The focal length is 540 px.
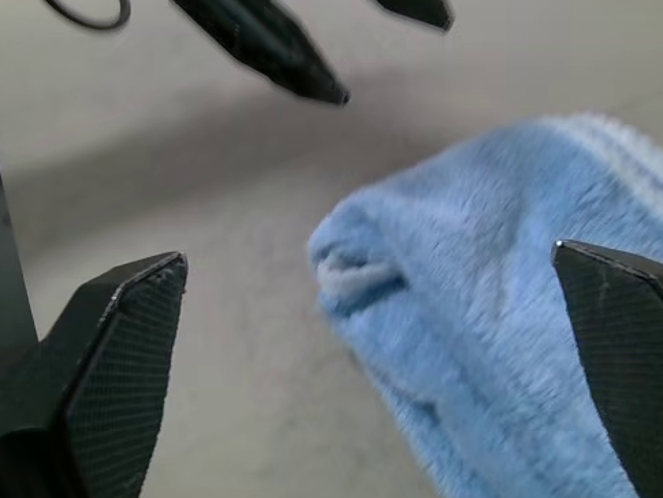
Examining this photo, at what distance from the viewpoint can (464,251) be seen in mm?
181

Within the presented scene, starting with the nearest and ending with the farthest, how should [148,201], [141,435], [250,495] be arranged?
[141,435] < [250,495] < [148,201]

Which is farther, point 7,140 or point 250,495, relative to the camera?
point 7,140

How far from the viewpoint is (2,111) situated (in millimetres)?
307

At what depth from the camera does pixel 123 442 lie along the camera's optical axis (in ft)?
0.23

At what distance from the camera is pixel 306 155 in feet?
0.85

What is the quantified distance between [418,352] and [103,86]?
247 mm

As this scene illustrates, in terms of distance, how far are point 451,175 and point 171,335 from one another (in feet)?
0.45

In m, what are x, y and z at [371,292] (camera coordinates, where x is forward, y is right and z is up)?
(0.185, 0.013, -0.015)

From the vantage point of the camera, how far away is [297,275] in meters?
0.21

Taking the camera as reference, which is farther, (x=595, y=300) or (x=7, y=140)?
(x=7, y=140)

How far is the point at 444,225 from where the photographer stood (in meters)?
0.18

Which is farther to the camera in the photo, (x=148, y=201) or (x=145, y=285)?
(x=148, y=201)

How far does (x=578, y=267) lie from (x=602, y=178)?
115 mm

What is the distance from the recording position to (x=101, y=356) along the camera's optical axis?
2.54 inches

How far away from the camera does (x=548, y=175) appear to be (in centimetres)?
20.0

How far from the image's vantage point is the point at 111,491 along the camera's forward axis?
0.07 meters

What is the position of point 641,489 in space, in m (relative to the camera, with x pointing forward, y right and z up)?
(0.078, 0.044, -0.034)

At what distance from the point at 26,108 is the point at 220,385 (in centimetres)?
22.1

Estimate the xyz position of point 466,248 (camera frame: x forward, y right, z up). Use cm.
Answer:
(18.1, 4.5, 0.0)

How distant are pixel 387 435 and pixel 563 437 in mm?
51

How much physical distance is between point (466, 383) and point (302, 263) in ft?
0.27

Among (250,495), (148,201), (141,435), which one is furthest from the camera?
(148,201)
